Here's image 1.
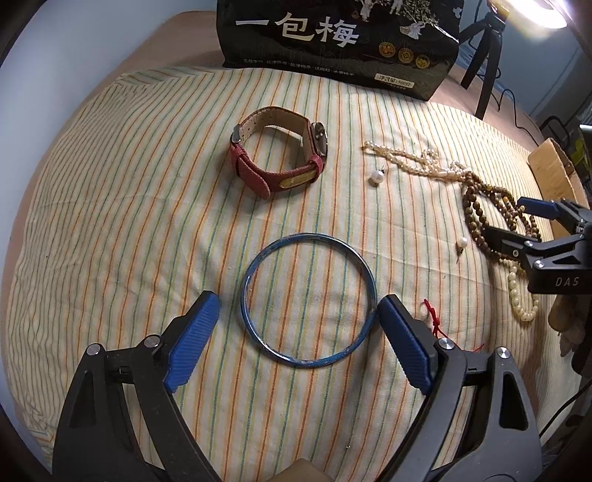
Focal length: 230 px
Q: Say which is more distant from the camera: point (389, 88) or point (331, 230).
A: That's point (389, 88).
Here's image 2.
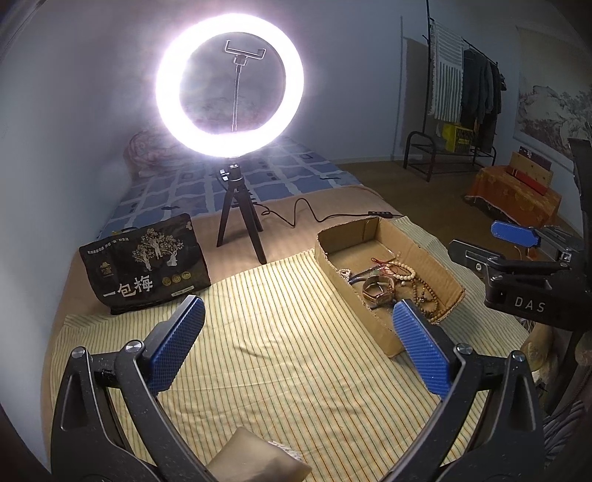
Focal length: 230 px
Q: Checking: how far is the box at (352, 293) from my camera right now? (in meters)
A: I'd say 0.328 m.
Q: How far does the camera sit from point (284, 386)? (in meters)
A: 0.258 m or so.
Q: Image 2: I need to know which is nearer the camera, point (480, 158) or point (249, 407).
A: Point (249, 407) is closer to the camera.
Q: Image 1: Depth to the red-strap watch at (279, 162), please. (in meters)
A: Somewhere near 0.140 m.
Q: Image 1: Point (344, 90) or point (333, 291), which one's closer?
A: Should be point (333, 291).
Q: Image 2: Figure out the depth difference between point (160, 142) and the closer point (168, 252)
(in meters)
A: 0.572 m more distance.
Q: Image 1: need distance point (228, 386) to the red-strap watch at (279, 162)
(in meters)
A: It's about 0.133 m.
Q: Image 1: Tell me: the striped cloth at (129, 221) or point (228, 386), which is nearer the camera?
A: Looks like point (228, 386).
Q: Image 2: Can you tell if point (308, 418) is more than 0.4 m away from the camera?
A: nope
